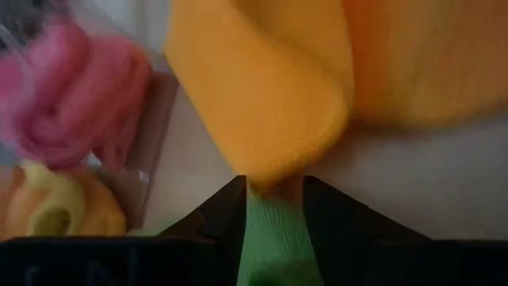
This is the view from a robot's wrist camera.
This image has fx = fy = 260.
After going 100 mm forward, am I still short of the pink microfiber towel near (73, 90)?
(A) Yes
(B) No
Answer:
(B) No
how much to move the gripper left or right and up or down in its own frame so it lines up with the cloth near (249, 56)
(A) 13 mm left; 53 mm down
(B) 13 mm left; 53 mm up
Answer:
(B) 13 mm left; 53 mm up
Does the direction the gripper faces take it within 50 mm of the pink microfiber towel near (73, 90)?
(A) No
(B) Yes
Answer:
(A) No
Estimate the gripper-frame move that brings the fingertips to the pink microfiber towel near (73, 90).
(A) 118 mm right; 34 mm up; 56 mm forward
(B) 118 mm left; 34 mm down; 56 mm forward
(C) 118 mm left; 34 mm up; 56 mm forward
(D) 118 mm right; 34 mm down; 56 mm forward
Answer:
(C) 118 mm left; 34 mm up; 56 mm forward
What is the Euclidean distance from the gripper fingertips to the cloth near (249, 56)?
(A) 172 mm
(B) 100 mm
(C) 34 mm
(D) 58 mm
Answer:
(D) 58 mm
